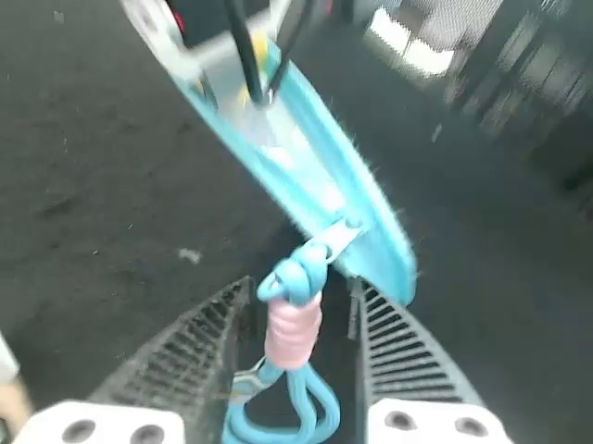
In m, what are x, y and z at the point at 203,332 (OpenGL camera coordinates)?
(-0.022, -0.028, -0.104)

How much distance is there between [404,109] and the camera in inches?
16.64

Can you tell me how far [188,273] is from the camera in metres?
0.295

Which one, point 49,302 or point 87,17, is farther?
point 87,17

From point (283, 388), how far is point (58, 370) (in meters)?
0.135

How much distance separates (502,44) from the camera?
0.459 m

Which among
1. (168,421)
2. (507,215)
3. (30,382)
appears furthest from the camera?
(507,215)

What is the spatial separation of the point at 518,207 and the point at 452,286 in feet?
0.367

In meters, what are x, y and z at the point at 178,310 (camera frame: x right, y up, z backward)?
(-0.075, -0.061, -0.279)

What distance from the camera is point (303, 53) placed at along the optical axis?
449 mm

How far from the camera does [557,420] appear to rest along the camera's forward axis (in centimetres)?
27.7

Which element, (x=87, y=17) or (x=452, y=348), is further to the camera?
(x=87, y=17)

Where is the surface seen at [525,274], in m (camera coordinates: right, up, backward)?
(0.186, -0.045, -0.335)

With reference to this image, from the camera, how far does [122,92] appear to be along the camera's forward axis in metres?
0.379

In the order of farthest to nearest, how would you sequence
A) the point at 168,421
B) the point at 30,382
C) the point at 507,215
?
the point at 507,215 > the point at 30,382 > the point at 168,421

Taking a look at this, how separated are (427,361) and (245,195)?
26.0 centimetres

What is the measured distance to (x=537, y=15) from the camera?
41.4 centimetres

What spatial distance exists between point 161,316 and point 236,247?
0.071 m

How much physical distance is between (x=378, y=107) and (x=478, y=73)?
147 mm

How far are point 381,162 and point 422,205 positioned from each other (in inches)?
2.13

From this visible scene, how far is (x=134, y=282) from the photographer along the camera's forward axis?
28.5cm

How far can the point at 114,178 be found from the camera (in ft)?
1.079

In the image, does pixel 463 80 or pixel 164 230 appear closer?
pixel 164 230
